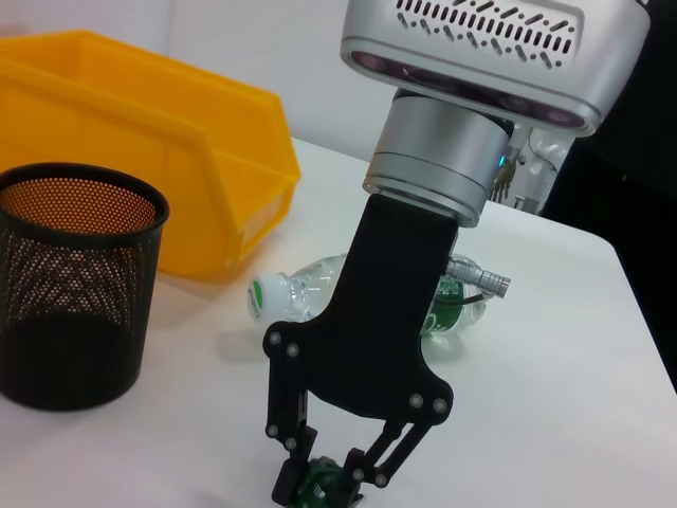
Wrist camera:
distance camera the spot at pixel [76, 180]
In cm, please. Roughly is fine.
35 cm.
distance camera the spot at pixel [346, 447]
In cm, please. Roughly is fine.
36 cm.
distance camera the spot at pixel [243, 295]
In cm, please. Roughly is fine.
47 cm.
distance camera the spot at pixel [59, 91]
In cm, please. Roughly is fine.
42 cm.
